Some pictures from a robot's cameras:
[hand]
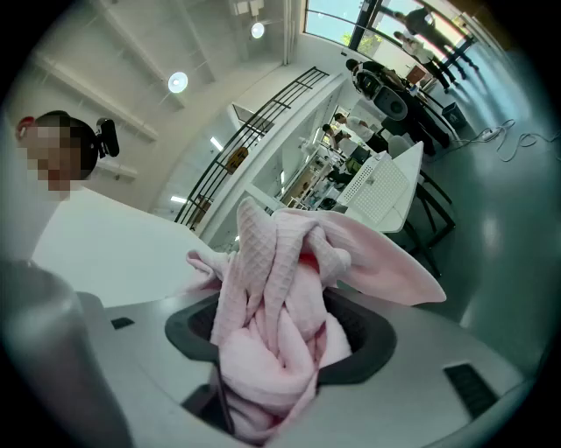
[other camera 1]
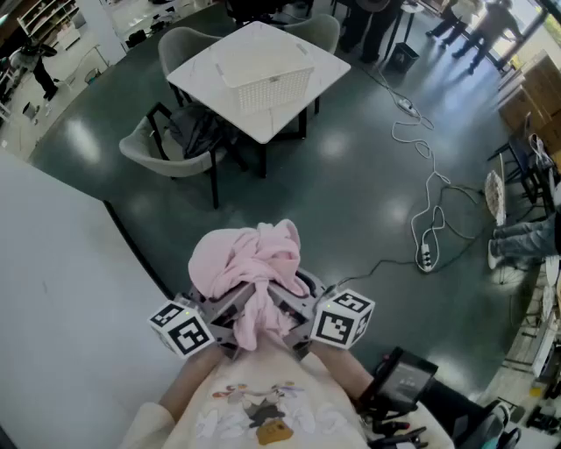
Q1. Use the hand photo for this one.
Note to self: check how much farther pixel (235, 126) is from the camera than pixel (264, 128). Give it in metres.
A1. 1.67 m

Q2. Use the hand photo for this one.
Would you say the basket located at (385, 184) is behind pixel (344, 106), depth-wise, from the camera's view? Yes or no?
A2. no

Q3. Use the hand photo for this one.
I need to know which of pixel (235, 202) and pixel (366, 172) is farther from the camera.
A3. pixel (235, 202)

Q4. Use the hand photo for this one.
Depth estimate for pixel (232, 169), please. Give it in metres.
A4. 3.66 m

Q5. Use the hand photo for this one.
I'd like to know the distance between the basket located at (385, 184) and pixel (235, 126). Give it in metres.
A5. 6.66 m

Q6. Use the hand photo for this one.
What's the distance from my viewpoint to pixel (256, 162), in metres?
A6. 3.23 m

